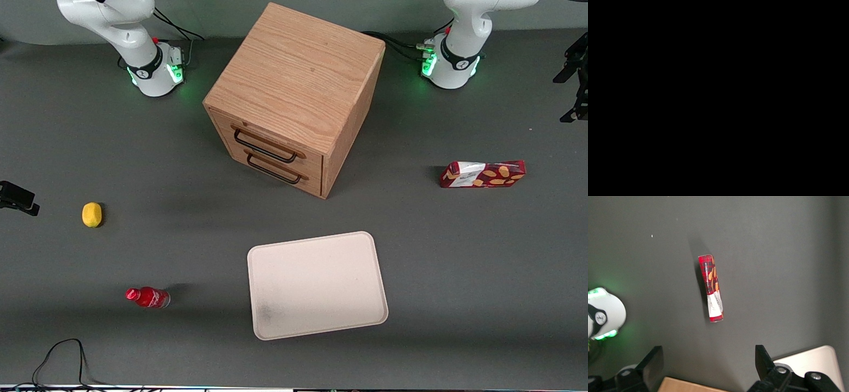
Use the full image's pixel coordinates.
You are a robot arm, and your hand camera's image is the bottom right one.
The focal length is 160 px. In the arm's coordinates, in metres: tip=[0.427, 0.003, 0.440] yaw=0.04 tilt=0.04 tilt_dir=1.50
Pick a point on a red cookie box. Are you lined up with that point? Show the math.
Red cookie box: pixel (713, 287)
Going straight down, the gripper lands at: (715, 299)
Gap right in the image ~ -0.005 m
Gap up in the image ~ 0.031 m
Image right, in the arm's axes = (cos(yaw), sin(yaw)) = (cos(0.04), sin(0.04)) = (0.999, 0.040)
Image up, in the arm's axes = (-sin(yaw), cos(yaw)) = (-0.040, 0.999)
Move = gap right * image right + gap up * image up = -0.005 * (0.999, 0.040) + 0.031 * (-0.040, 0.999) = (-0.006, 0.031) m
Goal = tip + move = (0.427, 0.003) + (-0.006, 0.031) = (0.421, 0.034) m
Distance to move = sqrt((-0.006)**2 + 0.031**2) = 0.032 m
Lined up (within 0.02 m)? 0.032 >= 0.02, so no
